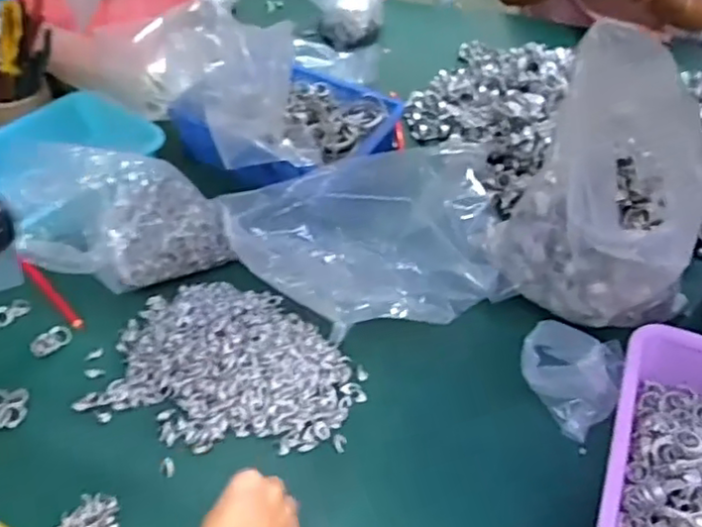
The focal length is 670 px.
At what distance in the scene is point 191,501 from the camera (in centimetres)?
64.5

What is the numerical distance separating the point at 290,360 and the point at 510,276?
0.921 ft

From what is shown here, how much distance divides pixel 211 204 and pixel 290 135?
0.165 metres

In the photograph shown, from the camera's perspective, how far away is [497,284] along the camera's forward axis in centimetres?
78.0

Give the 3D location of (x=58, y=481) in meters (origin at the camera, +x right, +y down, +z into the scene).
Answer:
(-0.286, 0.214, 0.652)

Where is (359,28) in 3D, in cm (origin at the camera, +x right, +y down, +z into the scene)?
(1.5, -40.7, 115.2)

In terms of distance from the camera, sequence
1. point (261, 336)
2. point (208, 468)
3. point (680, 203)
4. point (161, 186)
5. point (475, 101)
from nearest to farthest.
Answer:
1. point (680, 203)
2. point (208, 468)
3. point (261, 336)
4. point (161, 186)
5. point (475, 101)

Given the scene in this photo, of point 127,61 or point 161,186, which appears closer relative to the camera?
point 161,186

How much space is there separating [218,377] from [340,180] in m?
0.293

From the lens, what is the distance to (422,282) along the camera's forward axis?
823 mm

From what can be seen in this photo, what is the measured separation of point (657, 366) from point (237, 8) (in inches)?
38.64

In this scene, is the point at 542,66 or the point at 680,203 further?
the point at 542,66

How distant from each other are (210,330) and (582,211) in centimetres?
41.4

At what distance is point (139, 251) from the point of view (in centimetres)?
79.4

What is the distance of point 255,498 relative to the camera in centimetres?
53.1

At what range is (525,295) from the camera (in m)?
0.793

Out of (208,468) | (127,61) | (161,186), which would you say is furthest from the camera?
(127,61)

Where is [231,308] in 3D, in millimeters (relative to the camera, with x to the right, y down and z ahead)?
(-140, 53, 782)

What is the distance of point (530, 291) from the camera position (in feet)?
2.557

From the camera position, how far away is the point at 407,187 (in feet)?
2.674

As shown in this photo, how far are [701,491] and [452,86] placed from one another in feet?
2.210

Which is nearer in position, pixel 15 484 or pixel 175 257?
pixel 15 484

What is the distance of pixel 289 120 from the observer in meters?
0.922
